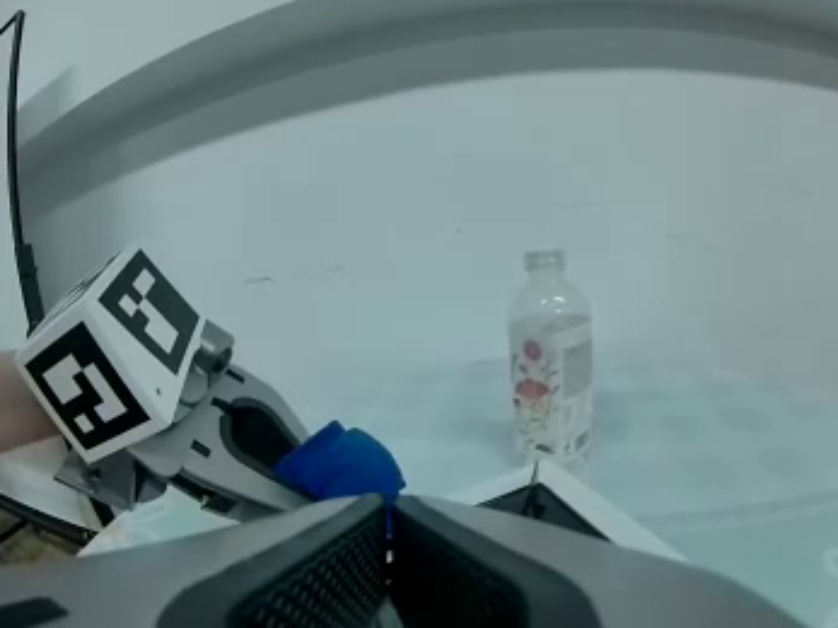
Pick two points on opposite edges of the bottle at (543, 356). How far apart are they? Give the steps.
Actual size ≈ 7.8 cm
Opposite edges: (510, 356), (590, 356)
Apparent size = 590 − 510 = 80 px
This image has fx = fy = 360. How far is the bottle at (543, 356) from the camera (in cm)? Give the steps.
Distance from the camera = focal length × actual size ÷ apparent size = 360 × 7.8 ÷ 80 = 35.1 cm
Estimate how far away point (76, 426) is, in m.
0.136
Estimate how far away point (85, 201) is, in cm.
83.0
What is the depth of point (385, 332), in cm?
76.9
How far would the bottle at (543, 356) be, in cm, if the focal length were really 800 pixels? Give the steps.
Distance from the camera = focal length × actual size ÷ apparent size = 800 × 7.8 ÷ 80 = 78.0 cm
